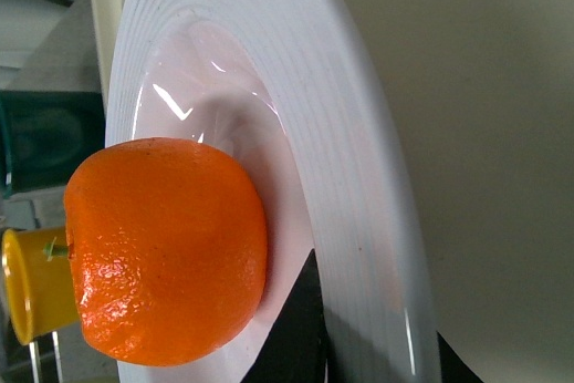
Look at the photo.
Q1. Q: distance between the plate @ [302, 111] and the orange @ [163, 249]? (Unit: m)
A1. ~0.067 metres

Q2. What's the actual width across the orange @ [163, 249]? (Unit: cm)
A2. ~5.8 centimetres

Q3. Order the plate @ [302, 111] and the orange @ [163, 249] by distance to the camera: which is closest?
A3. the plate

